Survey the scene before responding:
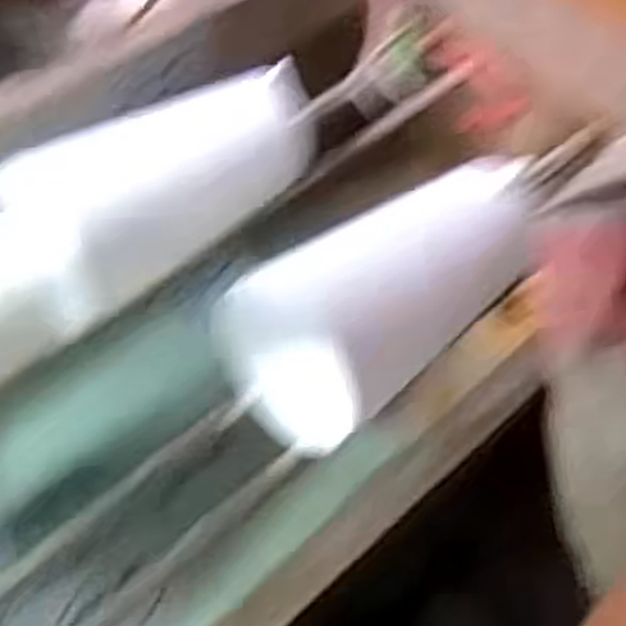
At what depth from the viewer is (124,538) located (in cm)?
83.7

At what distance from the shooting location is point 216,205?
77.7 cm

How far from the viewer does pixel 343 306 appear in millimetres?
754

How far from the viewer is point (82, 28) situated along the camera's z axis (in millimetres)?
1451

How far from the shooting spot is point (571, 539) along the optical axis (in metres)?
0.63

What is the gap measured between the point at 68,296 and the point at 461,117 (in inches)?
18.33

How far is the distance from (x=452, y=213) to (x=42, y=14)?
113.5 cm

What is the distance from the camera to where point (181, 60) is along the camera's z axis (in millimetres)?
899

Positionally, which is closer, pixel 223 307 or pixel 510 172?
pixel 223 307

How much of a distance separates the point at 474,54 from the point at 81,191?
435 millimetres

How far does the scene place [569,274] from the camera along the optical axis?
592 millimetres

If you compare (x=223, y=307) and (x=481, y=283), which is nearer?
(x=223, y=307)

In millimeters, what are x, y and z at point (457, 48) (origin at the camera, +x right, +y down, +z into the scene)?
(144, -264, 960)

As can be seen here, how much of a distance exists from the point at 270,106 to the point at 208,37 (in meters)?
0.16

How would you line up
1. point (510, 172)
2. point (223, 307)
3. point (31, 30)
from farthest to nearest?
point (31, 30), point (510, 172), point (223, 307)

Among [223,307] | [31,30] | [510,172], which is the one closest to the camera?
[223,307]

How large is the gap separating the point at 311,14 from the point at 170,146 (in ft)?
0.91

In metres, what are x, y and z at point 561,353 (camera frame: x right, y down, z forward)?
(0.152, 0.025, 0.588)

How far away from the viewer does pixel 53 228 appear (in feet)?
2.52

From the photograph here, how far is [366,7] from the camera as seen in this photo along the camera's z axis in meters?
0.97

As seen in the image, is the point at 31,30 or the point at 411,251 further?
the point at 31,30

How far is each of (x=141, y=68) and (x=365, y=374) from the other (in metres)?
0.36

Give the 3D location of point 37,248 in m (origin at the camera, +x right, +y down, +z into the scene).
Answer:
(-0.215, -0.050, 0.773)
